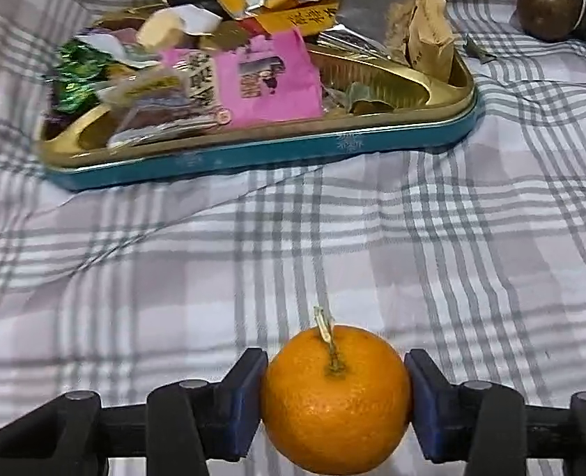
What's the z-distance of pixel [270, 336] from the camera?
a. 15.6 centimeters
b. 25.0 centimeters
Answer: b
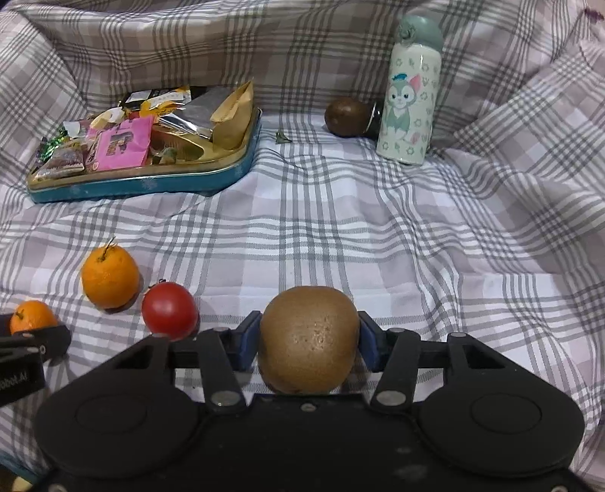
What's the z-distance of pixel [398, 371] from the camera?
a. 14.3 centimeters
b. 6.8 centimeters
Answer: b
